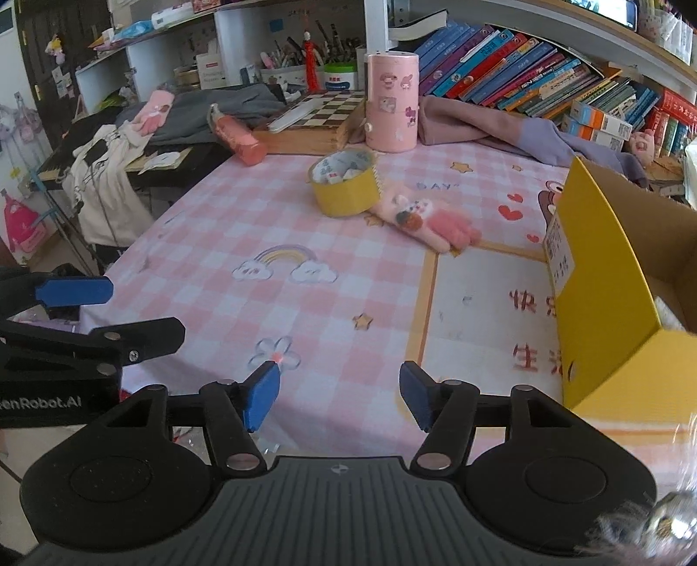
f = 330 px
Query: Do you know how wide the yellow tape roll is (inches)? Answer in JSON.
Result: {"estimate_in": 2.8}
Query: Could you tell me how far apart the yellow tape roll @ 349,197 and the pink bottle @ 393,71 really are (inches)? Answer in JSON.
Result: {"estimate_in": 9.0}
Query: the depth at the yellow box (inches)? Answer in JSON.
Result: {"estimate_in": 6.2}
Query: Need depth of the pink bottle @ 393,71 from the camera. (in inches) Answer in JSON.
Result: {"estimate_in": 15.2}
